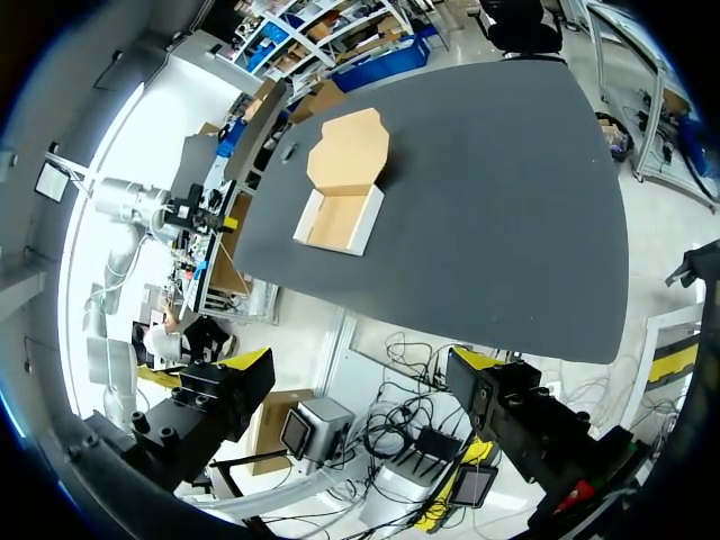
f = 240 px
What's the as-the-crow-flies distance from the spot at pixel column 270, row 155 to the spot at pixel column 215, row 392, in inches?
about 123.7 in
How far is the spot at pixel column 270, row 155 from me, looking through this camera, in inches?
about 102.1 in
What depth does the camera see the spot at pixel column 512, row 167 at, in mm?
about 318 mm
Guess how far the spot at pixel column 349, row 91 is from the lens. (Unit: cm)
about 229.0 cm
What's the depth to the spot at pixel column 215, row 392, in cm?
about 6.4 cm
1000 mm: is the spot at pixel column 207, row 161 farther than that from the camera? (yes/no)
yes
